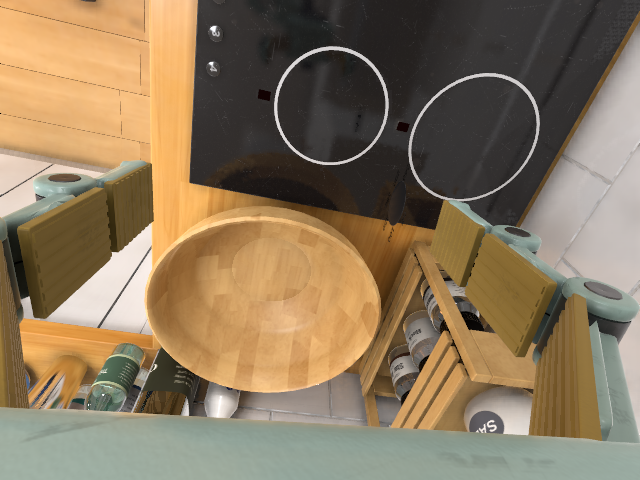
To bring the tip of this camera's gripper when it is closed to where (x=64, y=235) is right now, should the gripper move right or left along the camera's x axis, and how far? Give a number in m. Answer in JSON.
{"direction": "left", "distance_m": 0.074}

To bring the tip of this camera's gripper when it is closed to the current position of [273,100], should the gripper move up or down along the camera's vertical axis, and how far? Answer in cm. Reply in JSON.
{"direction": "up", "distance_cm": 17.1}

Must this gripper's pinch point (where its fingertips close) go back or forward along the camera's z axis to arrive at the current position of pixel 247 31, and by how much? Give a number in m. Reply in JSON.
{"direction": "forward", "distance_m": 0.251}

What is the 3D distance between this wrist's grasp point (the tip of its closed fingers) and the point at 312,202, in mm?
376

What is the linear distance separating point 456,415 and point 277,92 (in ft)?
1.537

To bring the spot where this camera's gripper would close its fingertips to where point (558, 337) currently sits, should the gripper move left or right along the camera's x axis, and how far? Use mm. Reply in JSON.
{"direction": "right", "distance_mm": 83}

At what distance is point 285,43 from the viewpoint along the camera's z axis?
458 mm

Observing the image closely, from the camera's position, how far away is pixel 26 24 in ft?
3.999

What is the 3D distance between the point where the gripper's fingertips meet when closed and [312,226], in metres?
0.260

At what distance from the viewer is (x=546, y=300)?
12.7 cm

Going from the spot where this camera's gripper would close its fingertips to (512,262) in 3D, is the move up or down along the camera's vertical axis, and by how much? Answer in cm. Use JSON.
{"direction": "down", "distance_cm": 2.2}

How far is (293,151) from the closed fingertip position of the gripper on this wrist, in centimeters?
35.0

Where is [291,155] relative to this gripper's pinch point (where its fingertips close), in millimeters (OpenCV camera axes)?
(-30, -107, 334)

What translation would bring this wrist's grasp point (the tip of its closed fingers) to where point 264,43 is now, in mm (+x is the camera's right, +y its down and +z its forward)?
(-58, -228, 258)

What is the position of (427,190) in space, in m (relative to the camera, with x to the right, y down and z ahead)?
(0.164, -0.076, 0.568)

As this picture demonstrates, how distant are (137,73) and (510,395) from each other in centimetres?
144.7

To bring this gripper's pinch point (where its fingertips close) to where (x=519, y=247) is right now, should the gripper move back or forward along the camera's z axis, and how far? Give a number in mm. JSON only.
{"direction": "back", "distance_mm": 42}

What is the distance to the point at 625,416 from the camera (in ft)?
0.275

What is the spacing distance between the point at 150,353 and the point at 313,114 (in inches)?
22.52

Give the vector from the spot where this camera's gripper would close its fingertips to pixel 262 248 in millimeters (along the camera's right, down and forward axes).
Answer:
(-84, 28, 411)
